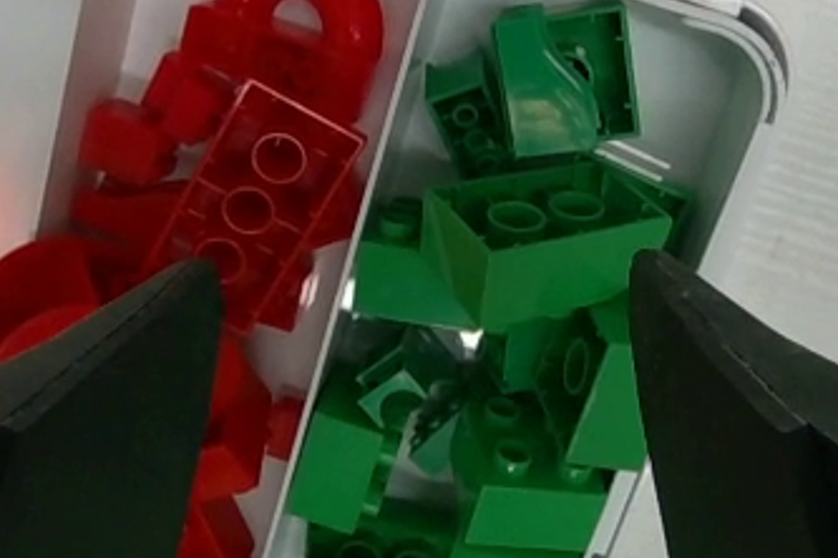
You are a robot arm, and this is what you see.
1. Report the depth value at the green brick @ x=529, y=242. (in centimeters) Round it. Leave out the unit.
22
2. How far to the left or right of where the gripper is pointing is the green brick @ x=529, y=242? (in centimeters) Round it.
right 2
